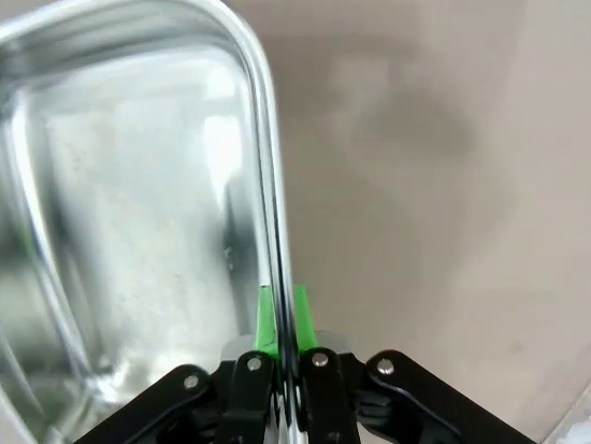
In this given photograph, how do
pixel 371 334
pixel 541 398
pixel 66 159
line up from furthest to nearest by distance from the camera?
pixel 541 398 → pixel 371 334 → pixel 66 159

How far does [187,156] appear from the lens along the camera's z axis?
14.6 cm

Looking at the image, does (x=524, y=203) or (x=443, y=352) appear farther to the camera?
(x=443, y=352)

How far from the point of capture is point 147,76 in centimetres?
13.5

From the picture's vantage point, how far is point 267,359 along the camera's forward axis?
10.6cm

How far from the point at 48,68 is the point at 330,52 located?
0.115 metres

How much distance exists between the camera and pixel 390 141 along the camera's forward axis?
0.139 meters

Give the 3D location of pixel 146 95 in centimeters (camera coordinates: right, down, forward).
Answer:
(-5.7, -4.9, 13.8)

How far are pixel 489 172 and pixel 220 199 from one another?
10.8 cm

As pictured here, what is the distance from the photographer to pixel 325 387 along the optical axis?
0.308 feet

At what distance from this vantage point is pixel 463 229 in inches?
5.96

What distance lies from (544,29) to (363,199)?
0.104m

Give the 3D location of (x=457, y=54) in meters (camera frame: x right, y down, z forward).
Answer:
(0.059, -0.062, 0.127)

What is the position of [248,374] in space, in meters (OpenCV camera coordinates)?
(-0.013, 0.041, 0.100)

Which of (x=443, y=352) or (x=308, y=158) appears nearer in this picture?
(x=308, y=158)

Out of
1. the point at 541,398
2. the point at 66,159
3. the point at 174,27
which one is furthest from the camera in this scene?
the point at 541,398

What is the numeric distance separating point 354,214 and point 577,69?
117 millimetres

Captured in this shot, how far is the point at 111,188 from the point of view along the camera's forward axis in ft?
0.493

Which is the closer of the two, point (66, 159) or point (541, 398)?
point (66, 159)

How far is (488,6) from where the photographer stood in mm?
119

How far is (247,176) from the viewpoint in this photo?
0.484 feet

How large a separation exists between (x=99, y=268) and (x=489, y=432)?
164 mm

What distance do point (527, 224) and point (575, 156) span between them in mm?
38
